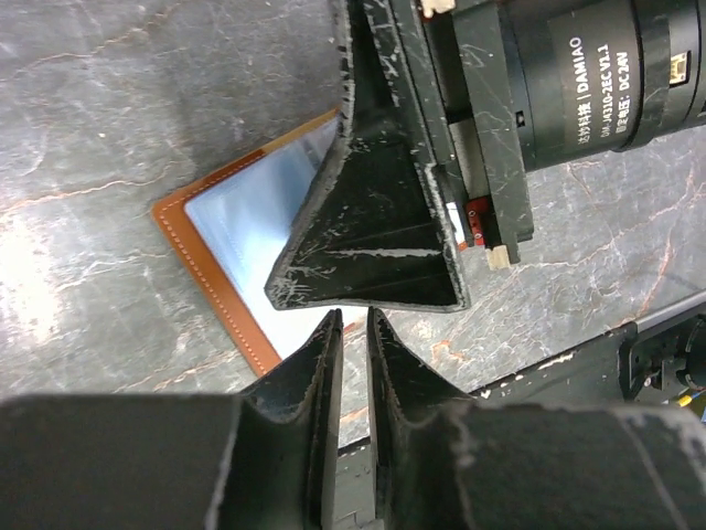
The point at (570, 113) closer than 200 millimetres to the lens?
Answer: Yes
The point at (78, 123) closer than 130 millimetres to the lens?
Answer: No
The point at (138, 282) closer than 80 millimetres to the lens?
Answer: No
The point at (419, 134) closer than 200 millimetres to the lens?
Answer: Yes
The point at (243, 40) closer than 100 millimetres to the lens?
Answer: No
